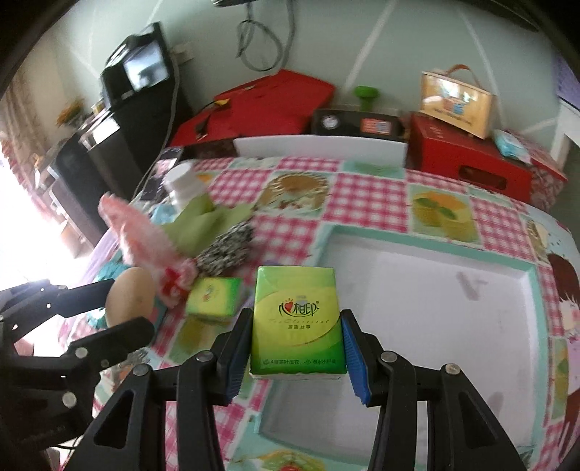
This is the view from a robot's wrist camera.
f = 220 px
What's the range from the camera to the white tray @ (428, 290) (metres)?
0.212
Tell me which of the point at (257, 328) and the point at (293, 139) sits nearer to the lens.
point at (257, 328)
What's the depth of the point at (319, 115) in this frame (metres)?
0.392
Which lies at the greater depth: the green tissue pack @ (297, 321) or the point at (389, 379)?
green tissue pack @ (297, 321)
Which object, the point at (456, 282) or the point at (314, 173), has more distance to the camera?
point at (314, 173)
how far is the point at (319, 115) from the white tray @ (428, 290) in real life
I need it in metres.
0.385
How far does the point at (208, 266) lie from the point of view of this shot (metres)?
0.246
